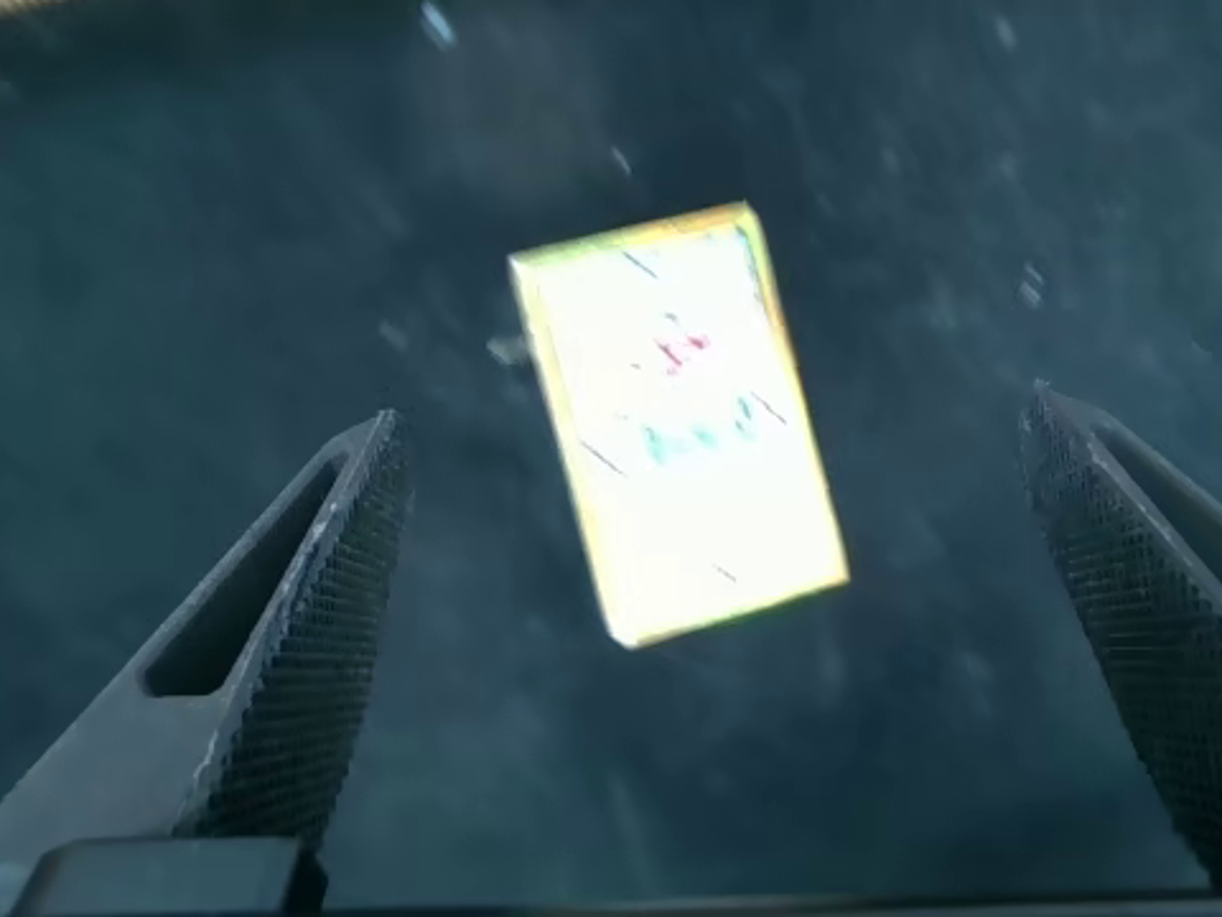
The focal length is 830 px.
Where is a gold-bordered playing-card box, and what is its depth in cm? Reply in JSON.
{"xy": [647, 296], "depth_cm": 20.0}
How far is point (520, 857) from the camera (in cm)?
21.7
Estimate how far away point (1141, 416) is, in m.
0.247
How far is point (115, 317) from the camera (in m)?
0.195
